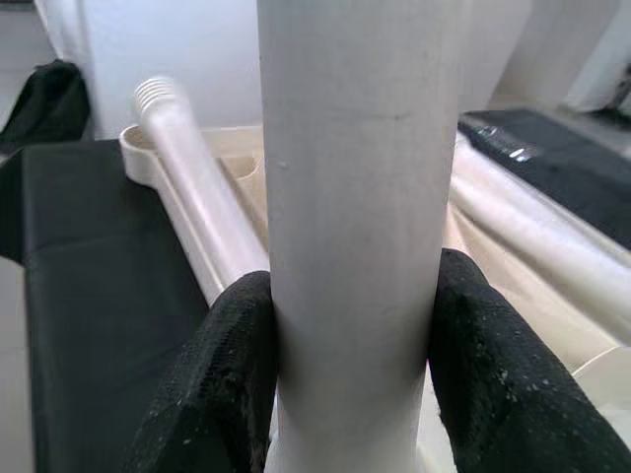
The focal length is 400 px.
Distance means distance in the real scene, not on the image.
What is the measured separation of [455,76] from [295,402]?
0.229 ft

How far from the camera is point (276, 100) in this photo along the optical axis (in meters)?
0.066

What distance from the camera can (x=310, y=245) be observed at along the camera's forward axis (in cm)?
6.8

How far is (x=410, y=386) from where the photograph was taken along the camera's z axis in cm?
8.2

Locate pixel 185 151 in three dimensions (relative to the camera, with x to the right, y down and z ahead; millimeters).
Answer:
(-97, -61, 300)

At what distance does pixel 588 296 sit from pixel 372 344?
1.003 ft

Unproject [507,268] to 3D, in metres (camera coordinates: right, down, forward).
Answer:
(0.159, 0.030, 0.331)

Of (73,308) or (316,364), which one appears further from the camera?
(73,308)

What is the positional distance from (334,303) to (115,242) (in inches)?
10.80

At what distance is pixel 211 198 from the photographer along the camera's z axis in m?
0.273

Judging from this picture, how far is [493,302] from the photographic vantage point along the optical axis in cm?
7.0

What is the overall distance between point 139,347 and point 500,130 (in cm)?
60.1

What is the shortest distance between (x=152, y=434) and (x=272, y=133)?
0.162ft

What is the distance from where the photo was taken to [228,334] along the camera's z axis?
6.8 centimetres

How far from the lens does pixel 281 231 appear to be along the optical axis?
0.073 metres

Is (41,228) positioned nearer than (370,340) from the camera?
No

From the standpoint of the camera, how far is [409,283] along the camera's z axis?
70mm

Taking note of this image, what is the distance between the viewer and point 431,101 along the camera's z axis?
2.45 inches

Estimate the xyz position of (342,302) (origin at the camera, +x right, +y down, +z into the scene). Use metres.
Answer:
(0.005, 0.012, 0.070)

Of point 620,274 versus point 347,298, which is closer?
point 347,298

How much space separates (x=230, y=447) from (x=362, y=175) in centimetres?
4.7
